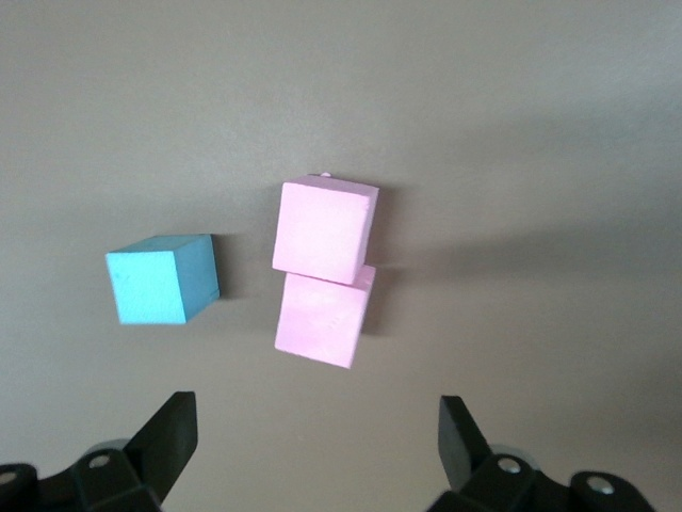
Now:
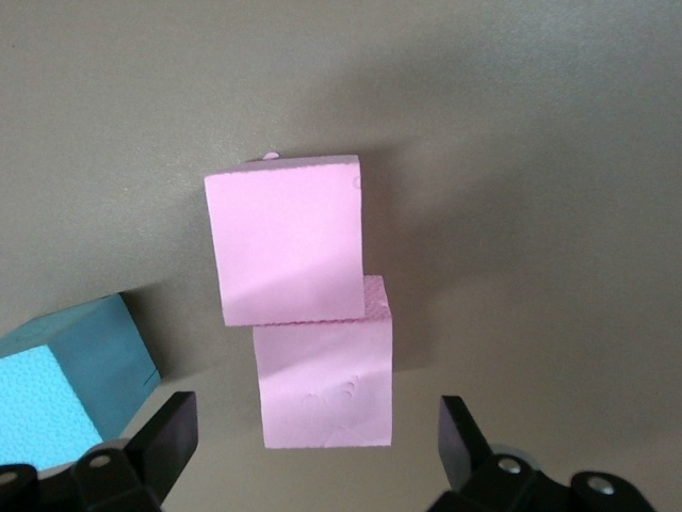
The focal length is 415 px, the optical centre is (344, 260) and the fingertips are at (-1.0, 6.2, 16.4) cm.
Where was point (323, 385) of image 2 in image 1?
[317, 318]
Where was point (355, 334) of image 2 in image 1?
[343, 293]
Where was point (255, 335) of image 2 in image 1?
[287, 278]
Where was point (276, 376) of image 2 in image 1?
[292, 305]
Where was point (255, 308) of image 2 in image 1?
[291, 263]
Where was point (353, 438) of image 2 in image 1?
[326, 356]
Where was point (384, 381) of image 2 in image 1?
[353, 326]
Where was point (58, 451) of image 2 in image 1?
[159, 315]
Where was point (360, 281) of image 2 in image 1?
[356, 263]
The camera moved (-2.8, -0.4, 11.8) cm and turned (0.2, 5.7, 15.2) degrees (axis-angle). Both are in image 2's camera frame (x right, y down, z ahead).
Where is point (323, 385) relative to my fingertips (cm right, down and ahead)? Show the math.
Same point in image 1: (317, 318)
Lens distortion: small
Corrected for the turn = (317, 318) rotated by (-0.2, -5.7, -15.2) degrees = (292, 331)
Parallax in y = 331 - 385 = -54 px
Pixels from centre = 331 - 260 = 71 px
Depth = (focal length × move down - pixels from centre × move ahead) / parallax = (415 × (-0.4) - 71 × 11.8) / (-54) = (-166 - 837.8) / (-54) = -1003.8 / (-54) = 18.6 cm
Right of the camera = (x - centre x) × depth / focal length = (323 - 344) × 18.6 / 415 = -0.9 cm
Down from the camera = (y - centre y) × depth / focal length = (385 - 260) × 18.6 / 415 = 5.6 cm
Offset = (right, down, depth) - fingertips = (-0.9, 5.6, 18.6) - (-1.0, 6.2, 16.4) = (0.1, -0.6, 2.2) cm
Would closing now pinch that exact spot? no
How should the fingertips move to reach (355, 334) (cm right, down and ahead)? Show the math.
Same point in image 1: (343, 293)
Lens distortion: small
Corrected for the turn = (343, 293) rotated by (-0.2, -5.7, -15.2) degrees = (311, 299)
Parallax in x = 311 - 355 = -44 px
Pixels from centre = 311 - 344 = -33 px
Depth = (focal length × move right - pixels from centre × move ahead) / parallax = (415 × (-2.8) - (-33) × 11.8) / (-44) = (-1162 - (-389.4)) / (-44) = -772.6 / (-44) = 17.6 cm
Right of the camera = (x - centre x) × depth / focal length = (355 - 344) × 17.6 / 415 = 0.5 cm
Down from the camera = (y - centre y) × depth / focal length = (334 - 260) × 17.6 / 415 = 3.1 cm
Offset = (right, down, depth) - fingertips = (0.5, 3.1, 17.6) - (-1.0, 6.2, 16.4) = (1.5, -3.1, 1.2) cm
Would closing now pinch that exact spot? no
